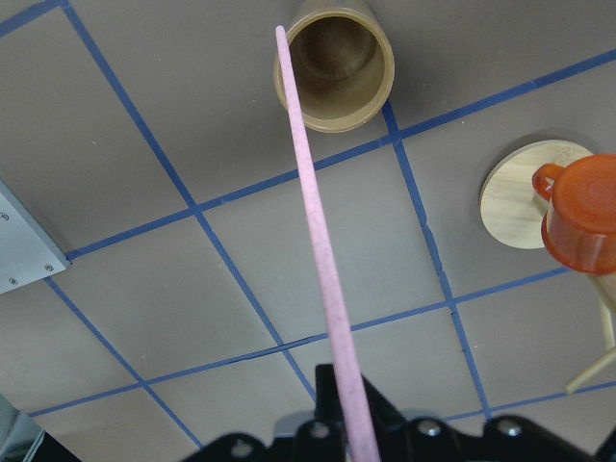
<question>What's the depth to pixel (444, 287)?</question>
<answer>about 560 millimeters</answer>
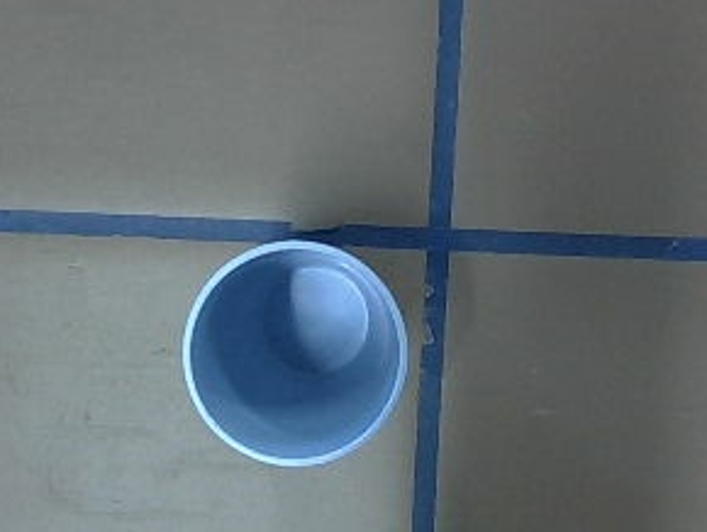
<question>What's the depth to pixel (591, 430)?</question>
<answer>about 497 millimeters</answer>
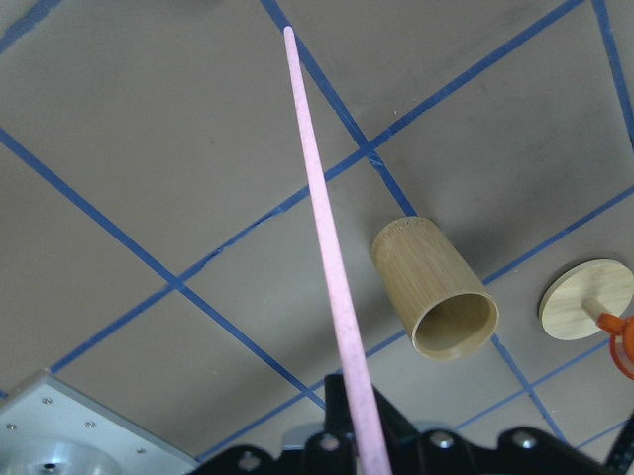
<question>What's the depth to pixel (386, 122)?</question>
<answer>about 429 millimeters</answer>
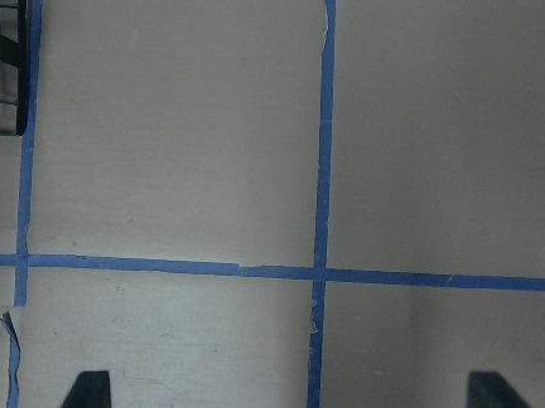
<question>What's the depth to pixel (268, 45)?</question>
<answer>about 469 millimeters</answer>
